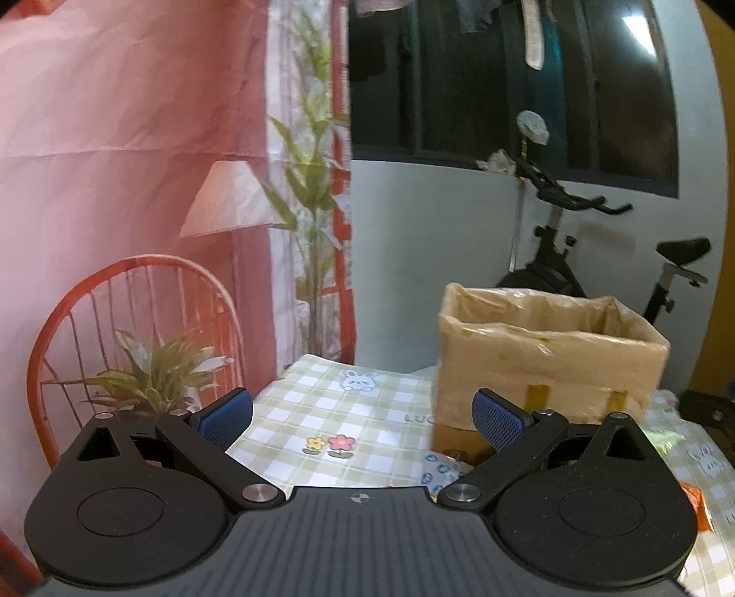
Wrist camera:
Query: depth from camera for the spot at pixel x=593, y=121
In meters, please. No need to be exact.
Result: 1.27 m or so.
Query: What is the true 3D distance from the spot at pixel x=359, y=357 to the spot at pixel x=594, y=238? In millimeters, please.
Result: It's about 1240 mm.
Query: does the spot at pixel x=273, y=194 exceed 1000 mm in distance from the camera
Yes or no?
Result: no
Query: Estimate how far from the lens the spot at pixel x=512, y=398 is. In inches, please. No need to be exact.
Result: Close to 14 in.
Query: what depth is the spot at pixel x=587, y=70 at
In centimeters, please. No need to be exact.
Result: Roughly 117 cm.
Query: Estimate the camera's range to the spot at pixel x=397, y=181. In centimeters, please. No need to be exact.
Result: It's roughly 132 cm from the lens.
